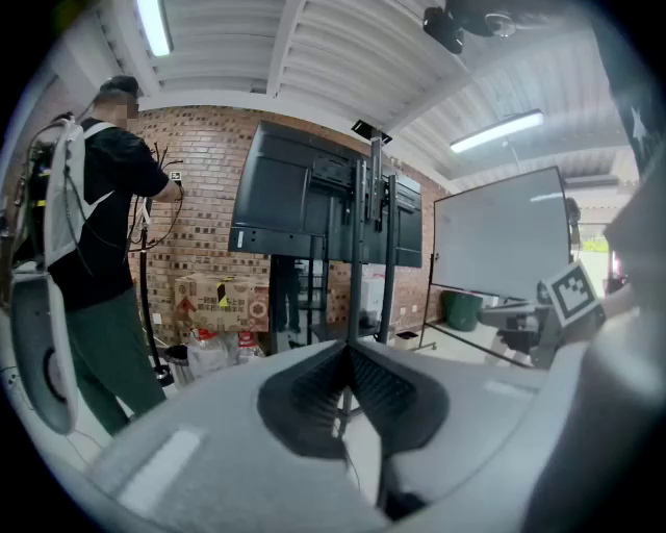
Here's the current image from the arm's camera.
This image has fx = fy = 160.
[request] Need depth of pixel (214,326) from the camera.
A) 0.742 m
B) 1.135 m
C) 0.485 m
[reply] A
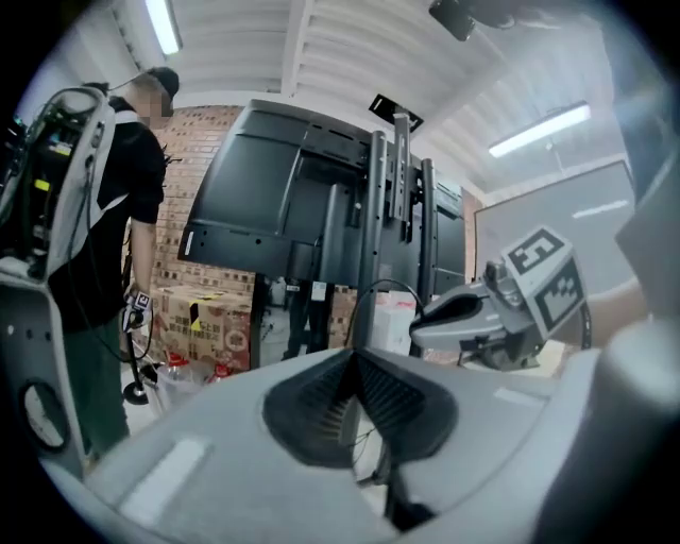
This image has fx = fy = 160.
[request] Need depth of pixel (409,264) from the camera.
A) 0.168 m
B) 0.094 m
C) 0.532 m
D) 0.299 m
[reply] C
